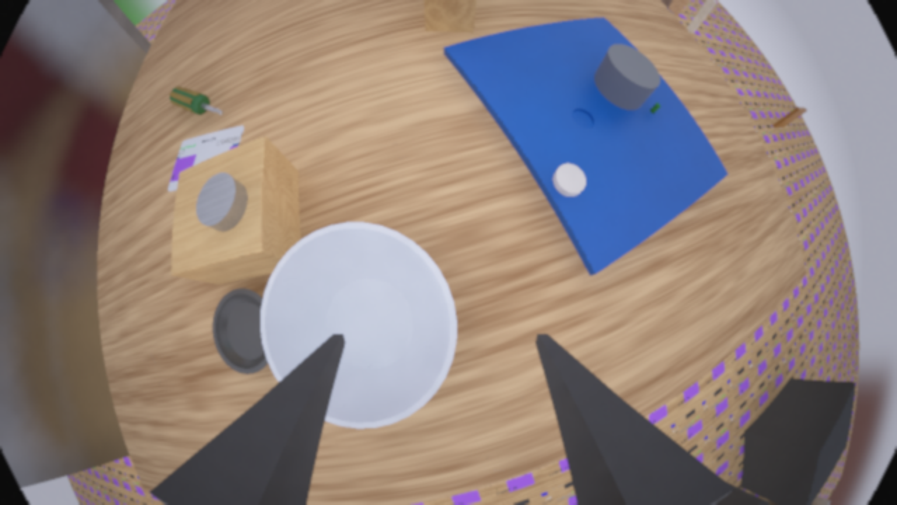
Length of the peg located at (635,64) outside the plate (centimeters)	3.1
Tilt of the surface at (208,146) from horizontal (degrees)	0
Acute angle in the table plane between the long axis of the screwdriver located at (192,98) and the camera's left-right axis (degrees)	27
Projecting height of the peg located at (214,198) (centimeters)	1.2
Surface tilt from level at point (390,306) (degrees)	1
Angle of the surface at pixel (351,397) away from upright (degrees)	29
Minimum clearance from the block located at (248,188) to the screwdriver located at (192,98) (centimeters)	7.8
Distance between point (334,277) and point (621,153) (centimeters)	21.6
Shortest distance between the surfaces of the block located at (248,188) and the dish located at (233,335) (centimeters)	0.8
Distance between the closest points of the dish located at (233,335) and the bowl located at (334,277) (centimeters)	2.0
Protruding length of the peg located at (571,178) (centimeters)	0.6
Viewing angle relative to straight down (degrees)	11
